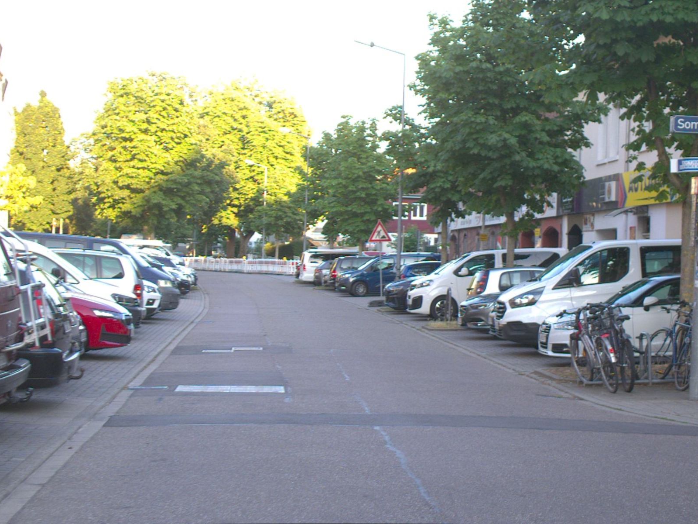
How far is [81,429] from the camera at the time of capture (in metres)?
13.7

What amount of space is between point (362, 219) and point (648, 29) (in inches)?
2132

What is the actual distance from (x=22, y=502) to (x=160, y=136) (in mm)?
59430

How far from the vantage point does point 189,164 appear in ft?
223

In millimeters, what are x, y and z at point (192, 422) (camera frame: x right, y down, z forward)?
(-1498, 1526, 14277)

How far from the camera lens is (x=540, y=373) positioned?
22503 millimetres

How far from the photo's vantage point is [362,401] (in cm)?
1683

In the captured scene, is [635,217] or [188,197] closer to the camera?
[635,217]

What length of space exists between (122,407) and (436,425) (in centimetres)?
366

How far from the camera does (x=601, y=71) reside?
21.8 metres

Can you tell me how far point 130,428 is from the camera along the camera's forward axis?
13.9 metres

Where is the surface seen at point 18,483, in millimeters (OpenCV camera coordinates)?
(-2263, 1508, 10216)

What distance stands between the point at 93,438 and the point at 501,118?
23053mm

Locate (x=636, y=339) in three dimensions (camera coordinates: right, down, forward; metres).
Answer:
(3.55, 0.95, 18.53)

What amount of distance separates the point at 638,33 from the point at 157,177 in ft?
159

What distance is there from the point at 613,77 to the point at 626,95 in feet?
7.77

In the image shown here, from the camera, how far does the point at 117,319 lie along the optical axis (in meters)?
22.0

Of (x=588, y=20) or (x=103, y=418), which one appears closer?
(x=103, y=418)

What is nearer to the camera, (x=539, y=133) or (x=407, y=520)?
(x=407, y=520)

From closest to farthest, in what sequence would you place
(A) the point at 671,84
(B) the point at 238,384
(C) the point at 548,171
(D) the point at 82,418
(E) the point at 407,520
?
(E) the point at 407,520 → (D) the point at 82,418 → (B) the point at 238,384 → (A) the point at 671,84 → (C) the point at 548,171

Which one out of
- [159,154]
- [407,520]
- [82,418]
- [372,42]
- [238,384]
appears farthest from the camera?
[159,154]

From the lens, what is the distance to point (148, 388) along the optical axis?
1833 cm

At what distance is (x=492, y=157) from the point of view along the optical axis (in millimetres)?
36284
